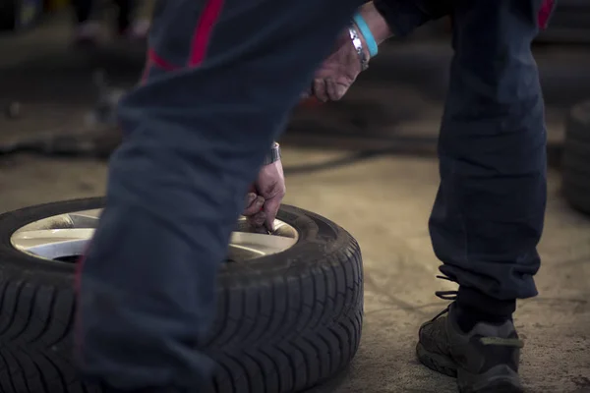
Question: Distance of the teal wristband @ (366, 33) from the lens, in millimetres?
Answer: Approx. 1814 mm.

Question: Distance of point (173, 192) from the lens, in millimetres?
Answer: Approx. 1462 mm.

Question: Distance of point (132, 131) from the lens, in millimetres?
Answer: Approx. 1515 mm.

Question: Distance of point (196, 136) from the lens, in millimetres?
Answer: Approx. 1480 mm.

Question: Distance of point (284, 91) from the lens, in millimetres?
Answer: Approx. 1495 mm.

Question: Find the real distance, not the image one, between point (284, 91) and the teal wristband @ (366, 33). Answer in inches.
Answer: Approx. 14.0 in.

